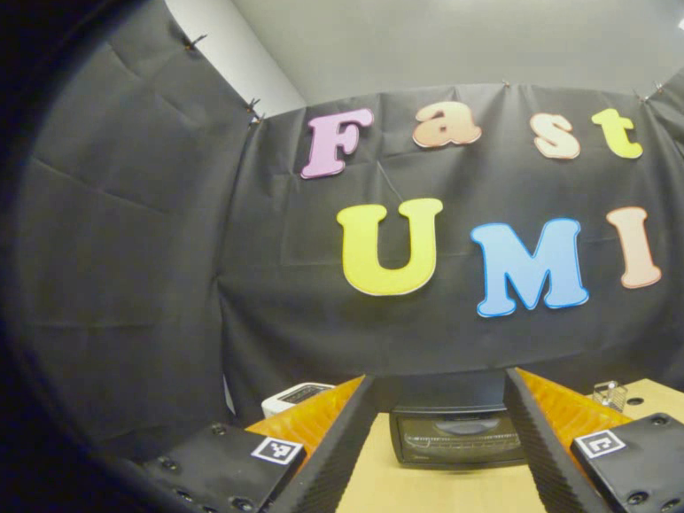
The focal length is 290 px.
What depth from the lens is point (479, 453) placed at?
0.40m

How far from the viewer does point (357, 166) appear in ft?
3.50

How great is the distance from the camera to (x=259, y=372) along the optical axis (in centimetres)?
98.8

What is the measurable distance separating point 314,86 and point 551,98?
236.6 cm

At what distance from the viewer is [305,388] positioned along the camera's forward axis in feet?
2.39

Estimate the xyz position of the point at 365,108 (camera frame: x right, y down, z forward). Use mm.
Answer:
(61, -785, 1174)

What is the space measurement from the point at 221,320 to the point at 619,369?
1433 millimetres

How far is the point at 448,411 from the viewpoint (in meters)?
0.43

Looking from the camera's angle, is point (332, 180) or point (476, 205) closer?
point (476, 205)

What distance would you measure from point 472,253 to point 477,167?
37.2cm

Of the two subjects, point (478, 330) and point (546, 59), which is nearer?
point (478, 330)

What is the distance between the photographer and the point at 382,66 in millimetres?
2055

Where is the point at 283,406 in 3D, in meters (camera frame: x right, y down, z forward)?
(-0.170, 0.395, 0.586)

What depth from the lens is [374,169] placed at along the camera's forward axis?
1.03 m

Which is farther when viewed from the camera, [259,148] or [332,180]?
[259,148]

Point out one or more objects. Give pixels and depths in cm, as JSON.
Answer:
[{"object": "electric oven", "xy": [456, 437], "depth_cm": 43.0}]

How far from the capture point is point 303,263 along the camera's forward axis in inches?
39.68

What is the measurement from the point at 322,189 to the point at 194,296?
2.211 feet
